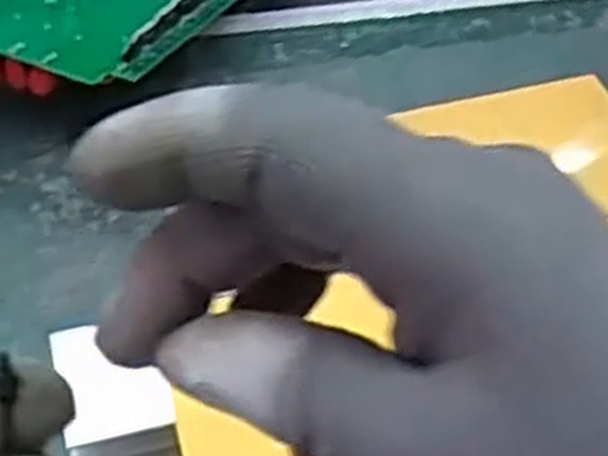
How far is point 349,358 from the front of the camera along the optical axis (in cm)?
19.5

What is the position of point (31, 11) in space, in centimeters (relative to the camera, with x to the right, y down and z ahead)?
(-14.5, -11.6, 58.4)

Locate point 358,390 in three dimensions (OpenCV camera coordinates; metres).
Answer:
(0.010, 0.029, 0.190)

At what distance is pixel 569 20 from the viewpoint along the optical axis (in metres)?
0.676

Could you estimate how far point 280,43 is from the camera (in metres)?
0.659

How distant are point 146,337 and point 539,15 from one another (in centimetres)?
52.2

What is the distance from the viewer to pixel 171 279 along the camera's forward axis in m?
0.211

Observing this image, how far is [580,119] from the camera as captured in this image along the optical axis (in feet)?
1.971

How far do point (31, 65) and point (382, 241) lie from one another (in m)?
0.408

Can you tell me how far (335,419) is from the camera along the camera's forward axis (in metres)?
0.192

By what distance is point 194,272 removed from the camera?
211 mm

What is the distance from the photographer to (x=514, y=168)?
0.189m

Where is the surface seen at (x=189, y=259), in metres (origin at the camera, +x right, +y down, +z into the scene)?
(-0.022, 0.006, 0.211)

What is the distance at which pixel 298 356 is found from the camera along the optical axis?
19.9cm
